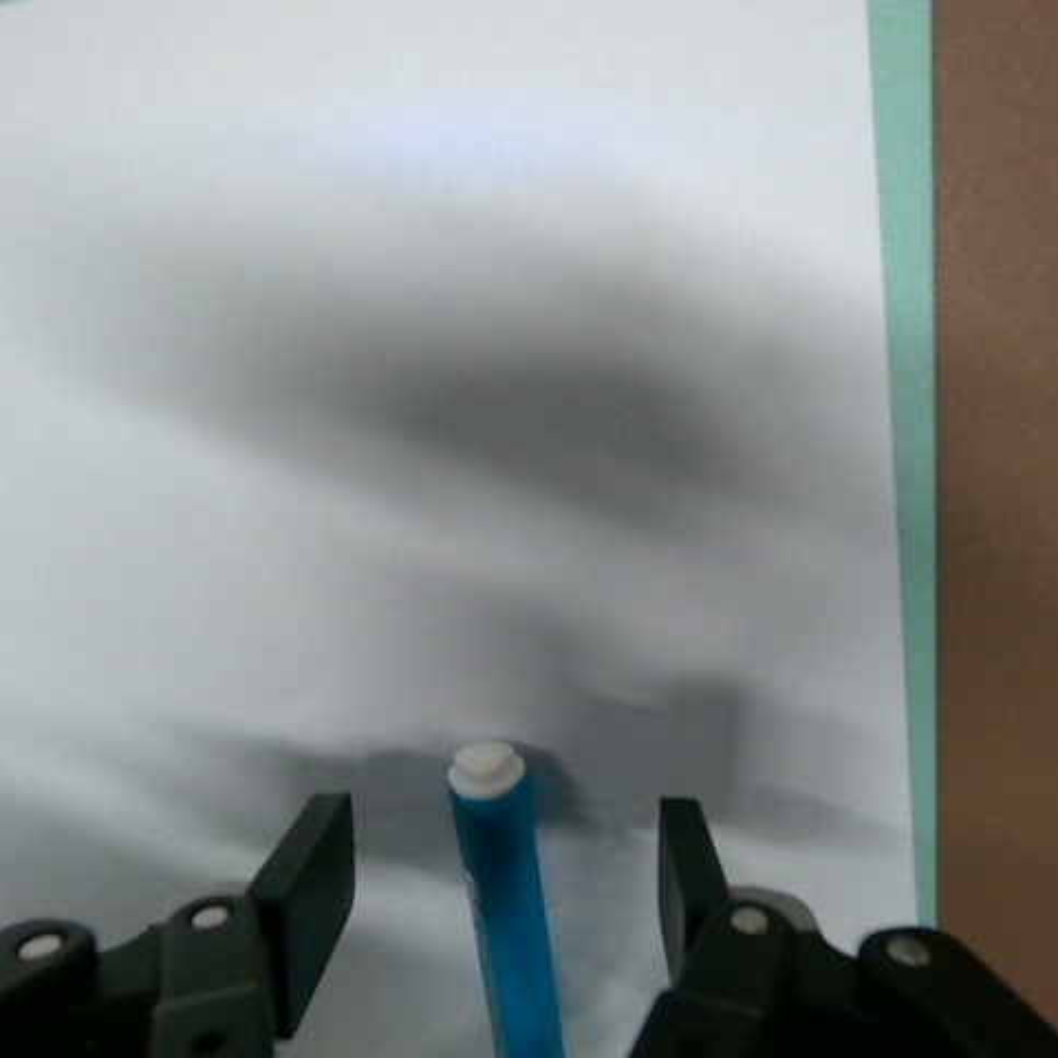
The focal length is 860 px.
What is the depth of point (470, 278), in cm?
15.0
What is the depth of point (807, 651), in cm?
16.9
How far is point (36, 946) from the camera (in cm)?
10.5
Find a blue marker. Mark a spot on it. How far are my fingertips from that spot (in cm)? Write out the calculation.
Where the fingertips would meet: at (511, 843), depth: about 16.4 cm
Blue marker: at (503, 926), depth: about 17.1 cm
Ahead = object depth - fingertip depth = 17.1 - 16.4 = 0.7 cm
Right of the fingertips: about -0.2 cm
Down from the fingertips: about 1.9 cm
Distance = sqrt(ahead^2 + right^2 + down^2) = sqrt(0.7^2 + (-0.2)^2 + 1.9^2) = 2.0 cm
